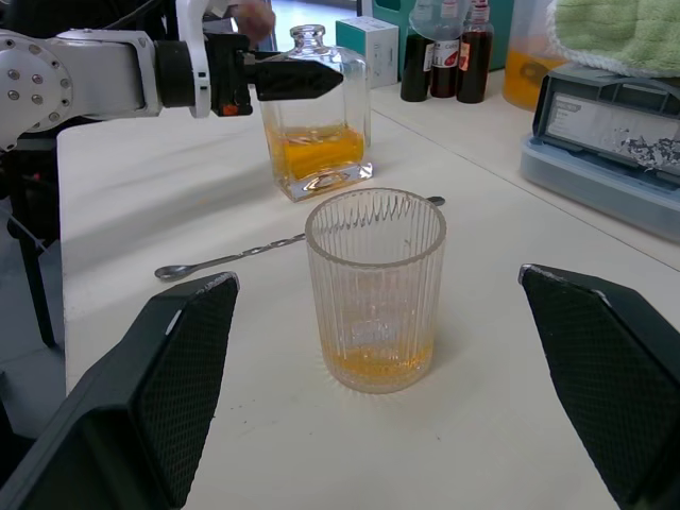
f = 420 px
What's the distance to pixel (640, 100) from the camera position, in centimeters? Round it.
roughly 32 centimeters
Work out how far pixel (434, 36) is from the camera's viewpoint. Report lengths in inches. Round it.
roughly 21 inches
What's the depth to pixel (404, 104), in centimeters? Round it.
roughly 58 centimeters
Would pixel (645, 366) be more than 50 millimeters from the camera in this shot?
yes
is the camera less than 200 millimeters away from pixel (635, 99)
no
